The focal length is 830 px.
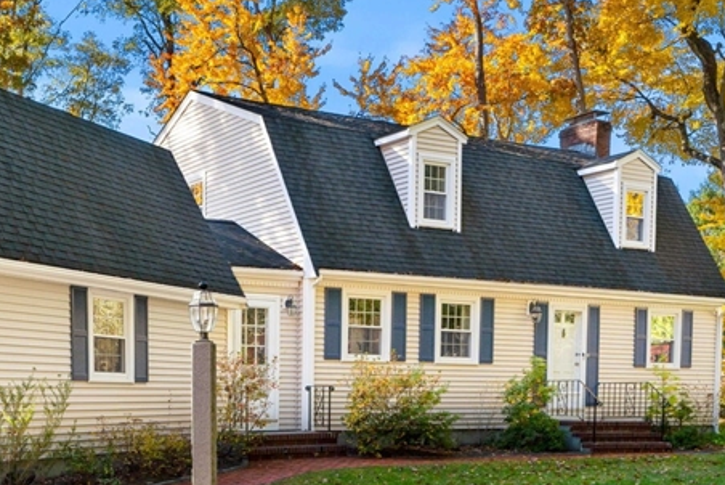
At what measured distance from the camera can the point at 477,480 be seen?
11.7 meters

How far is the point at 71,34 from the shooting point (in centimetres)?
2653

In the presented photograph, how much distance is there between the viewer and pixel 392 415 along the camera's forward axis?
15144 mm

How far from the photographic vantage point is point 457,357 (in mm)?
17995

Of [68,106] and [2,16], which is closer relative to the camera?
[2,16]

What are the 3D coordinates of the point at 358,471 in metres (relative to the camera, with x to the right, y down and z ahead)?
(-0.10, 3.40, 12.36)

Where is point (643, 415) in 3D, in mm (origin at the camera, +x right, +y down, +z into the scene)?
(6180, 3984, 20374)

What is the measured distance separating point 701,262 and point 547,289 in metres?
5.64

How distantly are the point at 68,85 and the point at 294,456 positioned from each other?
1788cm

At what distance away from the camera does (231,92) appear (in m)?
25.0

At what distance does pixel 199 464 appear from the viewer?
8.00m

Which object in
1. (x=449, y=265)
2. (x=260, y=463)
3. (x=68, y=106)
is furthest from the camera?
(x=68, y=106)

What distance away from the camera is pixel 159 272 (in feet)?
42.2

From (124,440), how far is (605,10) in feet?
62.9

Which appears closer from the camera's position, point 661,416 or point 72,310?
point 72,310

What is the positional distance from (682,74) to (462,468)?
2011 cm

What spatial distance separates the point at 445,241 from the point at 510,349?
2.73 m

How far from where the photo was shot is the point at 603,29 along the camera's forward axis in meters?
25.8

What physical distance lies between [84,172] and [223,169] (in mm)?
5421

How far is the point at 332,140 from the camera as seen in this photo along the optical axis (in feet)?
60.4

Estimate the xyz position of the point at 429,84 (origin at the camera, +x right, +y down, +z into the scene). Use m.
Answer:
(1.85, -4.83, 27.15)

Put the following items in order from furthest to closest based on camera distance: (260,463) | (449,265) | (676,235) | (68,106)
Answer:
(68,106)
(676,235)
(449,265)
(260,463)

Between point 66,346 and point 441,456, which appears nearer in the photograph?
point 66,346
